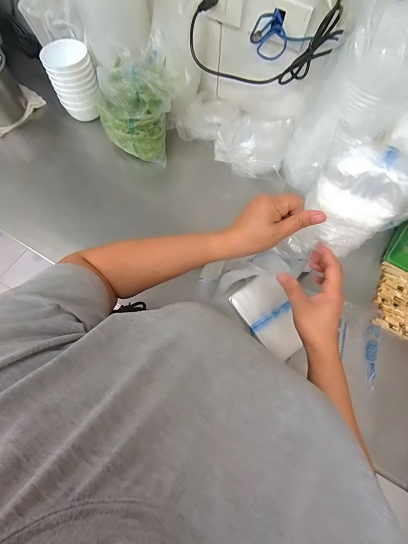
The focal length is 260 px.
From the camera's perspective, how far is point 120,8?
518mm

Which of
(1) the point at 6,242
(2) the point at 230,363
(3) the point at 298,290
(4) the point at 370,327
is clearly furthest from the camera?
(1) the point at 6,242

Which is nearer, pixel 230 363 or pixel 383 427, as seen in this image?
pixel 230 363

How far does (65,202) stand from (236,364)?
611 millimetres

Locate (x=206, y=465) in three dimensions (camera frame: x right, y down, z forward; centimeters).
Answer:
(0.1, 13.2, 17.5)

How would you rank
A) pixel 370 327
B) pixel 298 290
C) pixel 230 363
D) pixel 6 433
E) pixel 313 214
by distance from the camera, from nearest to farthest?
pixel 6 433
pixel 230 363
pixel 313 214
pixel 298 290
pixel 370 327

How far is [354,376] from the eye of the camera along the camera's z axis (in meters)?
0.486

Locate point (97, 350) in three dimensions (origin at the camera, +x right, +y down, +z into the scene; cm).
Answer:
(-8.8, 6.5, 21.1)

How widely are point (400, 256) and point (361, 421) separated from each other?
33.2 cm

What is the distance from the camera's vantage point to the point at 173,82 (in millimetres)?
565

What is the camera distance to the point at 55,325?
22.5 cm

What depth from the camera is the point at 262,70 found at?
1.946 feet

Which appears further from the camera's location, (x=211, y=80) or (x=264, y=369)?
(x=211, y=80)

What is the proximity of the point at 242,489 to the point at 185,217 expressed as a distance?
674 millimetres

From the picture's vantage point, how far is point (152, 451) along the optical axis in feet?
0.551

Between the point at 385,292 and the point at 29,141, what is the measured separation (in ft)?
3.259

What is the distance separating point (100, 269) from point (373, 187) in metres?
0.361

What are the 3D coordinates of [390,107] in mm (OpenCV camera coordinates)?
(280, -248, 387)

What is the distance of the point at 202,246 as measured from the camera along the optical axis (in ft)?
1.154

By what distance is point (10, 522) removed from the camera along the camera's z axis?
120 millimetres

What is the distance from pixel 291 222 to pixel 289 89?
0.495 m

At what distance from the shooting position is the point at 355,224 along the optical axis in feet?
1.118

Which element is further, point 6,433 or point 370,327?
point 370,327
